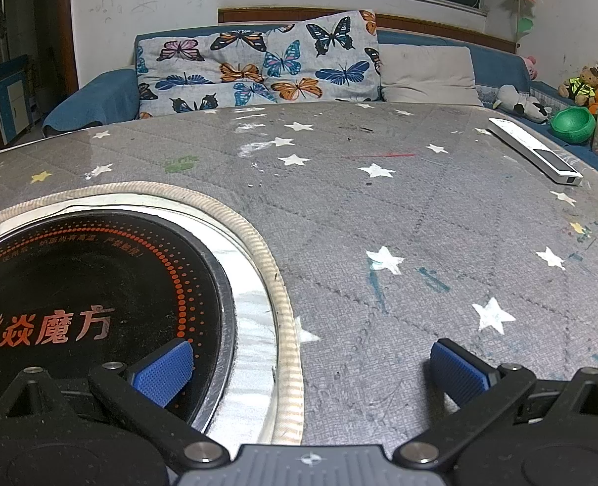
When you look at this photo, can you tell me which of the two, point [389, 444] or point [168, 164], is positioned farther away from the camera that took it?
point [168, 164]
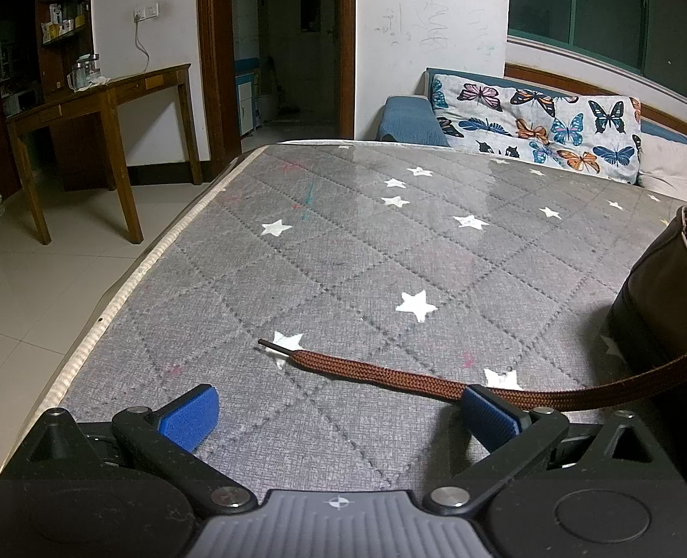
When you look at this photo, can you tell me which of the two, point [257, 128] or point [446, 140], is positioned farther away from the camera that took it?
point [257, 128]
